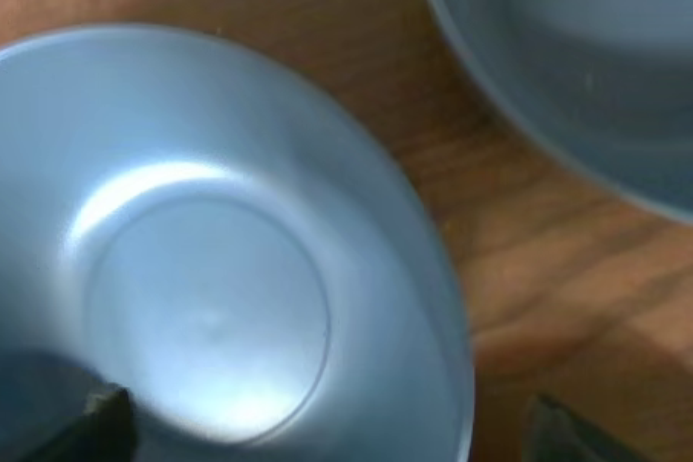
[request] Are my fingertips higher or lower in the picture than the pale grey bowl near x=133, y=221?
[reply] Lower
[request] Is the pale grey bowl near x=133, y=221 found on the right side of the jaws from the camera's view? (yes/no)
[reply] No
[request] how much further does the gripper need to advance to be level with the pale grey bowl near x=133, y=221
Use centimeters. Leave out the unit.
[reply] 9.9
